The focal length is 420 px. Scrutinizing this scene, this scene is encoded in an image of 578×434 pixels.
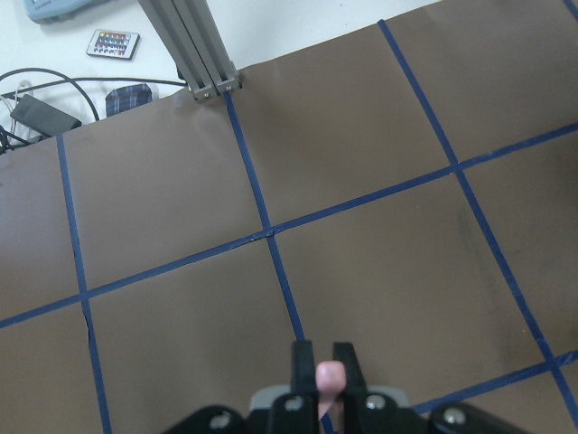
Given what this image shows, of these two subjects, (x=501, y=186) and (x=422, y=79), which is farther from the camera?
(x=422, y=79)

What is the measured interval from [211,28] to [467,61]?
0.33m

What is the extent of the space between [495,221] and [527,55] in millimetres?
233

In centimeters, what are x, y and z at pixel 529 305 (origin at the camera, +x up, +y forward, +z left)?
(-9.6, 45.8, -26.1)

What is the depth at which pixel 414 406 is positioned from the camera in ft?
1.46

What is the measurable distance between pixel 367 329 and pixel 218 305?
176mm

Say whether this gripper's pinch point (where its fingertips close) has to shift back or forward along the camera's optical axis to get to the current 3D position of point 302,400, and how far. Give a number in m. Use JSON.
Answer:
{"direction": "back", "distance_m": 0.046}

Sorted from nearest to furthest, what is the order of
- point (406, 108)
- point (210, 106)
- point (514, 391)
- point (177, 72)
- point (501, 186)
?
1. point (514, 391)
2. point (501, 186)
3. point (406, 108)
4. point (210, 106)
5. point (177, 72)

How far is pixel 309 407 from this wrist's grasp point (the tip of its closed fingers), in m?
0.05

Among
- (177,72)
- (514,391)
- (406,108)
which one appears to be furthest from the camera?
(177,72)

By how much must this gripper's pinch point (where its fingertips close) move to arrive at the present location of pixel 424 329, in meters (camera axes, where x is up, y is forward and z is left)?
(-0.066, 0.304, -0.136)

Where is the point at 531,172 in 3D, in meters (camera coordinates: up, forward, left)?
(0.053, 0.499, -0.286)

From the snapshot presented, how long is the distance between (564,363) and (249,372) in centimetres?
33.5

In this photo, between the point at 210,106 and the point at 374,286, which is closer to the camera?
the point at 374,286

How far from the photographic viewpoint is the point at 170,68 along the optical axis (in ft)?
2.16

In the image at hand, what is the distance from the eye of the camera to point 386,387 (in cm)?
45.2

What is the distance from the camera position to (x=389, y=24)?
581 mm

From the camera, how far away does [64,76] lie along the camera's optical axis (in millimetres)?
670

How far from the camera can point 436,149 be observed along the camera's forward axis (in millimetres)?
521

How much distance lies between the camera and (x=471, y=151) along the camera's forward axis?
51.5 cm

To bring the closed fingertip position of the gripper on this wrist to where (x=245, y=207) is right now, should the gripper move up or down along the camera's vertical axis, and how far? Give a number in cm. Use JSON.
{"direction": "up", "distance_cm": 7.0}

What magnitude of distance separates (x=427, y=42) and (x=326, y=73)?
0.14 m

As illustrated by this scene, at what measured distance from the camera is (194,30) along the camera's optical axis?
0.48m

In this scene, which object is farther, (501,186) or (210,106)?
(210,106)

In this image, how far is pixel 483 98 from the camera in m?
0.53

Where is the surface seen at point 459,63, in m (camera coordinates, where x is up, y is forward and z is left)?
(0.201, 0.552, -0.221)

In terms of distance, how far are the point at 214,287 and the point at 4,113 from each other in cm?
46.2
